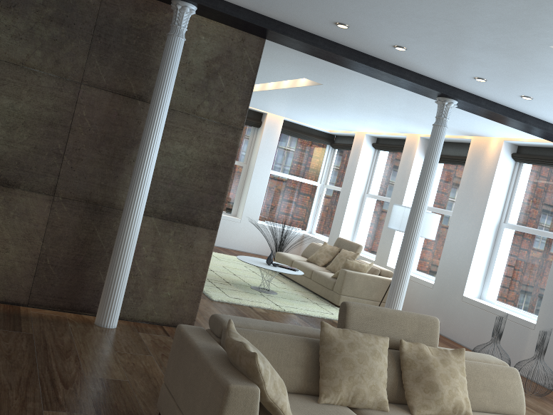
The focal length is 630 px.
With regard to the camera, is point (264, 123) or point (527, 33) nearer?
point (527, 33)

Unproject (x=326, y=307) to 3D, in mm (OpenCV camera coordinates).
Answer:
(721, 1456, 9185)

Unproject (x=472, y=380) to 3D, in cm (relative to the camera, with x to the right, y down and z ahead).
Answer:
(136, 120, 439)

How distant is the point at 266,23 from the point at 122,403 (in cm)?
341

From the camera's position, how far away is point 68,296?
5.68m

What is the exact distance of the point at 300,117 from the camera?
496 inches

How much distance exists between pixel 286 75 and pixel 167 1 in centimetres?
295

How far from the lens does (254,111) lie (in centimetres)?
1356

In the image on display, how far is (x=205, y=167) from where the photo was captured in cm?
601

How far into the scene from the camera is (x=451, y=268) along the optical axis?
953 centimetres

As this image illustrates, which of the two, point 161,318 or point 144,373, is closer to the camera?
point 144,373

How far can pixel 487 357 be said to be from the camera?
4741 millimetres

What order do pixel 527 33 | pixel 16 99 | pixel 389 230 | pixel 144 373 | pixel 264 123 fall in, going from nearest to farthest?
pixel 527 33 → pixel 144 373 → pixel 16 99 → pixel 389 230 → pixel 264 123

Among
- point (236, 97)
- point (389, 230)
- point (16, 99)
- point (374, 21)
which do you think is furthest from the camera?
point (389, 230)

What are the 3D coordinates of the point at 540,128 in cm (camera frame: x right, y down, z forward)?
(294, -88, 700)

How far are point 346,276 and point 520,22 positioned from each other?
19.0 feet

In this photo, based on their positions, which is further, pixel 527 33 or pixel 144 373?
pixel 144 373

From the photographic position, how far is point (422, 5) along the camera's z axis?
429 centimetres

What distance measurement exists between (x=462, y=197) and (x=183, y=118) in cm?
534

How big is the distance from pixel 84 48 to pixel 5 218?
160cm

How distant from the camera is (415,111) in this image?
336 inches

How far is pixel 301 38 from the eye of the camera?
18.9ft

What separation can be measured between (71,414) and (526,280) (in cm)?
677
